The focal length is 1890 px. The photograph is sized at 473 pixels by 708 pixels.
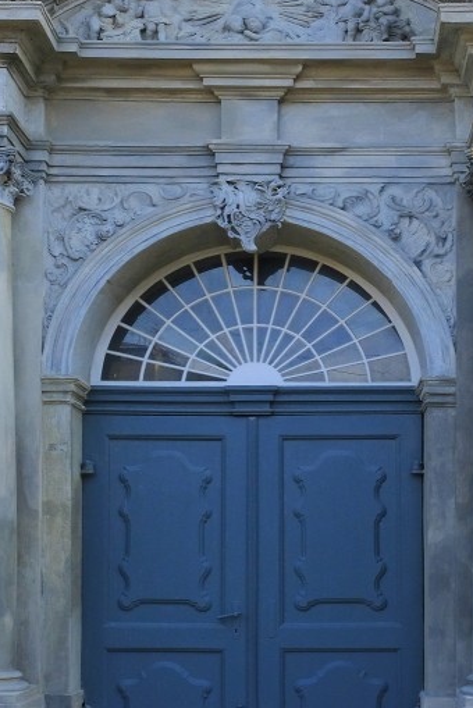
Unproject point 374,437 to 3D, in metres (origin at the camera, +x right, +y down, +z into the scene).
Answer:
(0.72, 0.43, 9.91)

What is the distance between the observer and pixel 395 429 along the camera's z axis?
389 inches

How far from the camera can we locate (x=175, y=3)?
32.2 ft

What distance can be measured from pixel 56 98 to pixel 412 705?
11.9 feet

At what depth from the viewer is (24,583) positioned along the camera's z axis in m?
9.53

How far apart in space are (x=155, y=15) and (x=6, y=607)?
10.2 ft

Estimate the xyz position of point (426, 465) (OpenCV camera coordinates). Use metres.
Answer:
(0.96, 0.56, 9.64)

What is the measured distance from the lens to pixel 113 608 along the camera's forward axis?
32.4ft

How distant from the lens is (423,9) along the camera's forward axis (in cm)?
970

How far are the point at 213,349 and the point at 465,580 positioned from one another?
1.82 meters

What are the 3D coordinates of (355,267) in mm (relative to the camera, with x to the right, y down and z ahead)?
(626, -453, 9941)

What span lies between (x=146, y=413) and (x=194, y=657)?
1.28 m

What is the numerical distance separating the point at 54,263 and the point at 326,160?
1.50 meters

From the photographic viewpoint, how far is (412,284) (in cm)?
963

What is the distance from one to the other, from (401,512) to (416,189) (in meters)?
1.67

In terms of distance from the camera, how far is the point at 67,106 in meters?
9.83

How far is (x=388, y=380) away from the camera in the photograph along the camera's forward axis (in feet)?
32.8

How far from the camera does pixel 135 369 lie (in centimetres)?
1012
